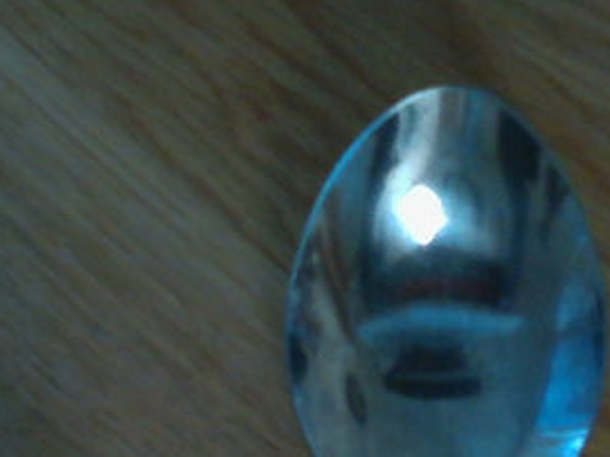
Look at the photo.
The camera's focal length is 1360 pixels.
From the viewpoint of this photo, the shiny silver spoon located at (446,327) is 0.179 m away.
Relative to the camera, pixel (300,318) sits at a depth of 0.185 m.
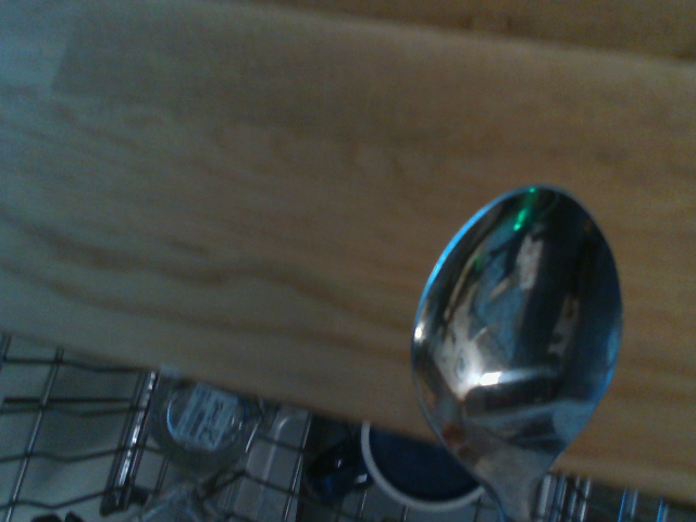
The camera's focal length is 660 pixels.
From the viewpoint of this photo, pixel (161,278) is 0.230 m away.
Relative to the camera, pixel (156,221) sits at a depth of 0.235 m.
